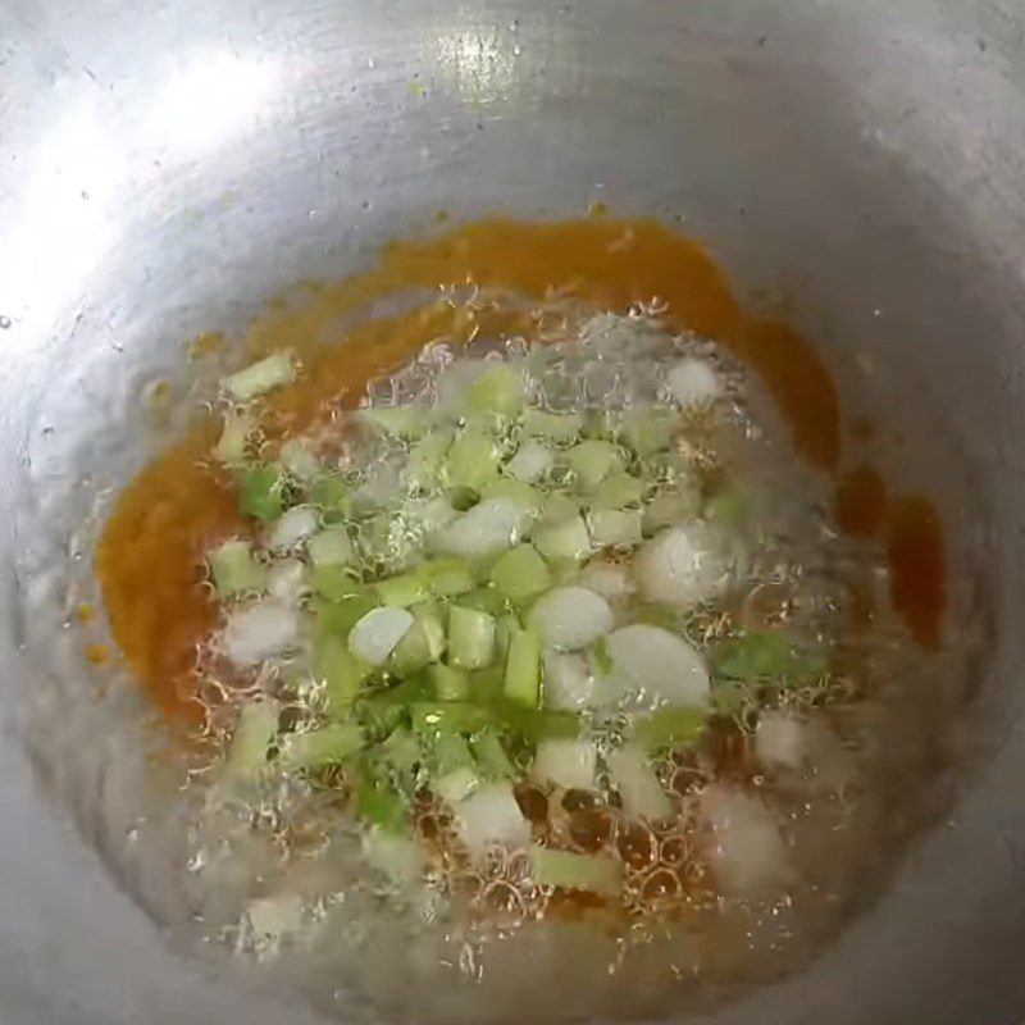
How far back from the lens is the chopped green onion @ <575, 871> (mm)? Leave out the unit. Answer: 304
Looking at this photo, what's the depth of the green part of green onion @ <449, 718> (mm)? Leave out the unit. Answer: 309
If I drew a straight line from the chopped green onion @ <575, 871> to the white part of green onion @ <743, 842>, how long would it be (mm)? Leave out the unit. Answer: 27
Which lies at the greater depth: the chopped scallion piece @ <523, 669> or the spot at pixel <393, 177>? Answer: spot at pixel <393, 177>
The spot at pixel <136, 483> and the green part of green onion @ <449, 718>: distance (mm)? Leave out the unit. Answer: 76
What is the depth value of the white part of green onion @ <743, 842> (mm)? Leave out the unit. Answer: 309
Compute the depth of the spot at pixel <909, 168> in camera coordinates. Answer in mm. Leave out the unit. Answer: 346
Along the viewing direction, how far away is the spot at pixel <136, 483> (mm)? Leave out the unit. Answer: 346
